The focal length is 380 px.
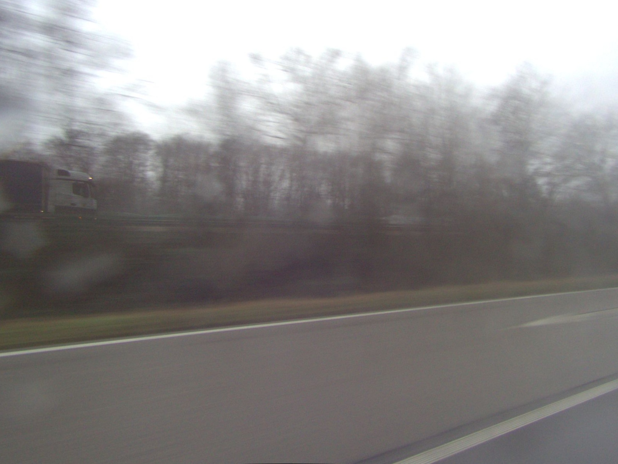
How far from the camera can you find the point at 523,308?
7953mm

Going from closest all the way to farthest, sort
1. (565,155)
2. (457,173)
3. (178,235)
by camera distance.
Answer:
(178,235) < (457,173) < (565,155)

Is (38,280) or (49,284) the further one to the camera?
(49,284)

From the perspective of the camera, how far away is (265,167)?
14662mm

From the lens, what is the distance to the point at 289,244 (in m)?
12.1

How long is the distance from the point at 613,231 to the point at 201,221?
23614 mm

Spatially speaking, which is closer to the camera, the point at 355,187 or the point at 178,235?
the point at 178,235

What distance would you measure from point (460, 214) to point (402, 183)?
3.19m

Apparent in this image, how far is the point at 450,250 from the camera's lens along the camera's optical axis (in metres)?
16.7

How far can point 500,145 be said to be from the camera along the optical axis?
58.1 ft

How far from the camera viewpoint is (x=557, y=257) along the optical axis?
18846mm

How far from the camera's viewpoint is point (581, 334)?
6.18m

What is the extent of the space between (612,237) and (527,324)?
22764mm

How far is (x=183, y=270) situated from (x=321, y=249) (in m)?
4.45

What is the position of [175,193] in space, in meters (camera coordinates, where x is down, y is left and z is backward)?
(-1.05, 3.85, -10.77)

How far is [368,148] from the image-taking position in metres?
14.8

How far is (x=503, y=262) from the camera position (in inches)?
691

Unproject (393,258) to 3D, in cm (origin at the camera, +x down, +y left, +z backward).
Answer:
(94, -303, -1394)

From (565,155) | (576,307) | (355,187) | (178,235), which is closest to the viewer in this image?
(576,307)

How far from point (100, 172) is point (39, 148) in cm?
164

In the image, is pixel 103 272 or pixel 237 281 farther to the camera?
pixel 237 281

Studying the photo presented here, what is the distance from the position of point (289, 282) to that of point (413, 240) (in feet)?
17.4

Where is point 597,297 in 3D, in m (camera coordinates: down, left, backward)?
(1.50, -6.80, -9.31)
